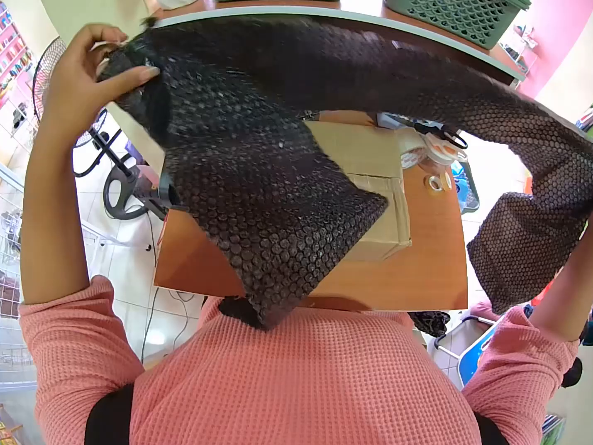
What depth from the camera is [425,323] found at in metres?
0.606

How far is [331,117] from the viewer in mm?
570

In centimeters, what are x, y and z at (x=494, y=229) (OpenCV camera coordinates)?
(46.0, 1.1, 45.9)

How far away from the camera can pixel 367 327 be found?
0.898ft

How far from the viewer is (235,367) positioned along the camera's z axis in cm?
19.6

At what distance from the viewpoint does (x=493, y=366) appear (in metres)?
0.244

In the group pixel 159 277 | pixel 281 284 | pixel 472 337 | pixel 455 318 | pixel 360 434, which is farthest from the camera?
pixel 455 318

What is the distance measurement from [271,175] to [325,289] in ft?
0.845

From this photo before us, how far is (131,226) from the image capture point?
45.33 inches

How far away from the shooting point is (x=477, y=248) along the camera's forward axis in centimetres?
51.8

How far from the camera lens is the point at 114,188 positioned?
122.1cm

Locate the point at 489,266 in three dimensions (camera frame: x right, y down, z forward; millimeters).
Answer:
(474, 102, 487)

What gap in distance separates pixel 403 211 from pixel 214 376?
12.56 inches

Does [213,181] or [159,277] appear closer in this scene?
[213,181]

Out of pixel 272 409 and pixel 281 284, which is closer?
pixel 272 409

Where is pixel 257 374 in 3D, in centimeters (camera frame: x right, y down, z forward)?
(-3.5, 13.8, 20.1)

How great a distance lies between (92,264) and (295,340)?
1104 mm

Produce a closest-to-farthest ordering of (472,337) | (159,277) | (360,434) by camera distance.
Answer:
1. (360,434)
2. (159,277)
3. (472,337)

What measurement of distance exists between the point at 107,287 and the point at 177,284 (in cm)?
13.3

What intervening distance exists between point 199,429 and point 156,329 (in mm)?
1084

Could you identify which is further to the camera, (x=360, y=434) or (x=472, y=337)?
(x=472, y=337)

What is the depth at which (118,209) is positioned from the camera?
3.879 ft

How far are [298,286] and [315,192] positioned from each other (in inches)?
4.73
